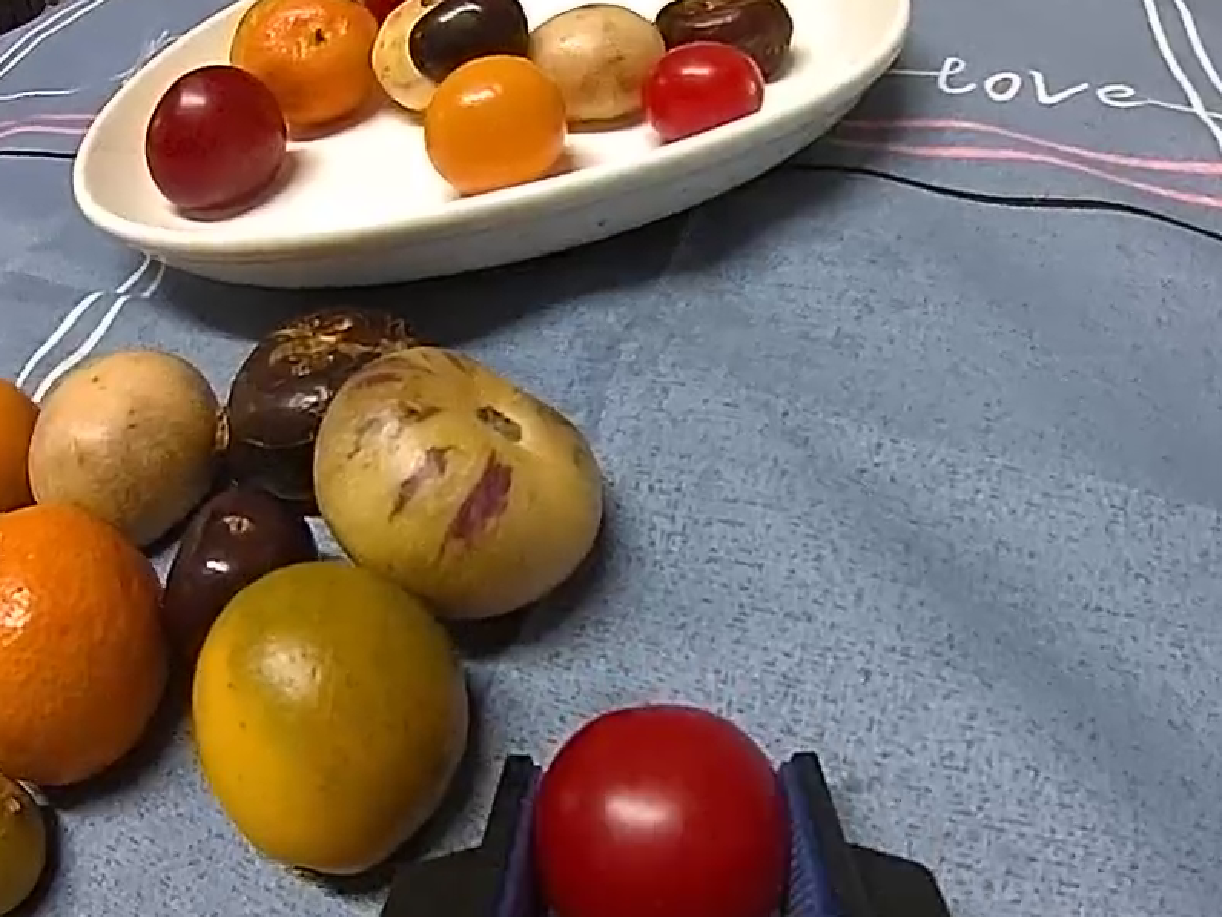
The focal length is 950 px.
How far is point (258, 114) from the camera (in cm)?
22.5
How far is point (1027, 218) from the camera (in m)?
0.204
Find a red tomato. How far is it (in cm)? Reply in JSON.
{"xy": [659, 807], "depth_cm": 10.1}
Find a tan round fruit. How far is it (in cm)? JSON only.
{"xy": [462, 489], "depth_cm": 12.6}
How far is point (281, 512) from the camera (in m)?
0.144
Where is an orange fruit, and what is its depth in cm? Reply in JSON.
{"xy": [45, 655], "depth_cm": 11.6}
